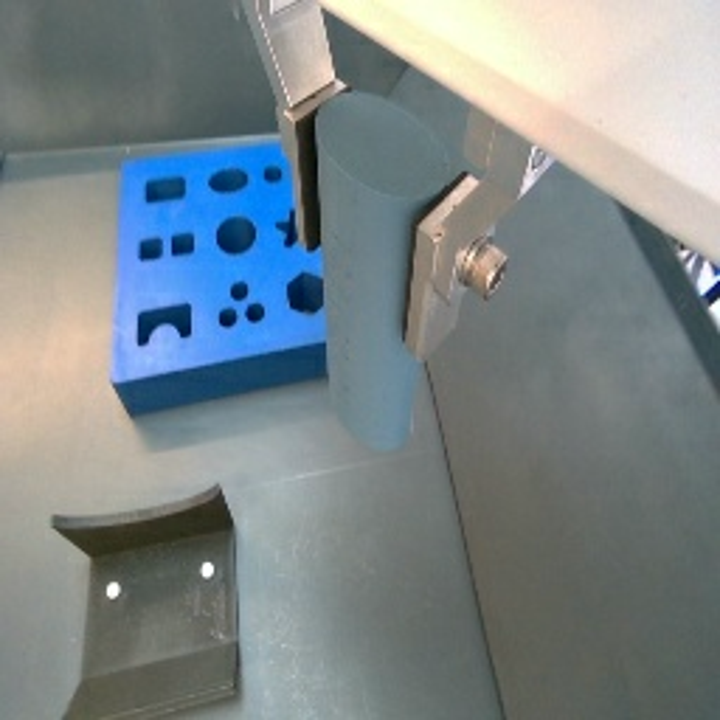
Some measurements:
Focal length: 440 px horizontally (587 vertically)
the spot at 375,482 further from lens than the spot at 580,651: yes
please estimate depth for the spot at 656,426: 311 millimeters
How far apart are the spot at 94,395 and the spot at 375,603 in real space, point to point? 313 millimeters
